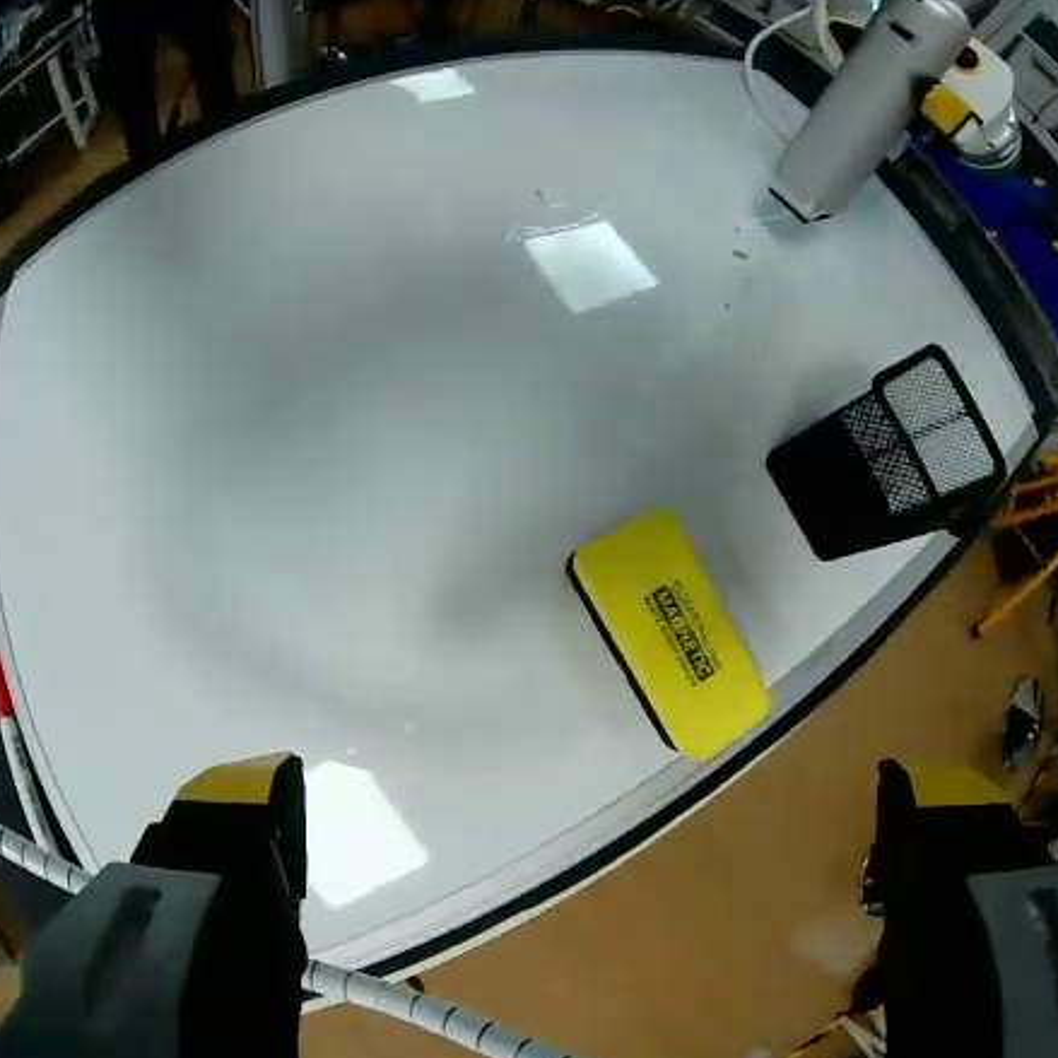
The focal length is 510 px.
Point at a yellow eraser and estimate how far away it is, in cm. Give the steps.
Pixel: (639, 577)
Endpoints: (623, 664), (723, 610)
Size in pixels = √((723 − 623)² + (664 − 610)²) = 114 px
Actual size ≈ 5.1 cm
Depth = focal length × actual size ÷ size in pixels = 510 × 5.1 ÷ 114 = 22.8 cm
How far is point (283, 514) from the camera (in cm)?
20.7
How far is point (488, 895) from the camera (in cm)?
19.6
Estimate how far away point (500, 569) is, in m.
0.227
